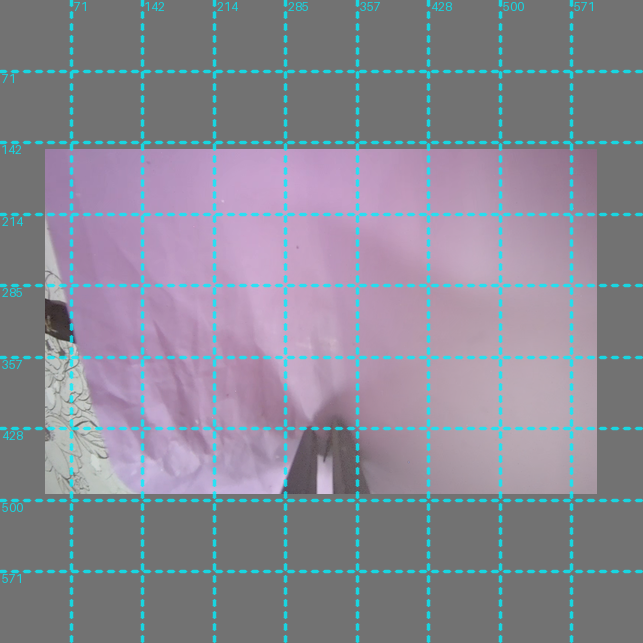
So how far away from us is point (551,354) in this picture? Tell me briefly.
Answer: Roughly 2.8 inches.
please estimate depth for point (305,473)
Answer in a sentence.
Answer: It's about 2.9 inches away.
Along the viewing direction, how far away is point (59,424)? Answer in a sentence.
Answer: Point (59,424) sits about 7.6 inches away.
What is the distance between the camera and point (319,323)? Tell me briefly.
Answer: 3.5 inches or so.
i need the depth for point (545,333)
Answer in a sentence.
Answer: I'd estimate 2.7 inches.
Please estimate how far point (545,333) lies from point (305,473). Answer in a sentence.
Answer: My estimate is 3.0 inches.
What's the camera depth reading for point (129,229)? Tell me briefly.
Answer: About 3.7 inches.
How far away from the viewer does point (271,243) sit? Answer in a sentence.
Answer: The depth is 3.1 inches.
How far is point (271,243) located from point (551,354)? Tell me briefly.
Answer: Roughly 3.4 inches in a straight line.
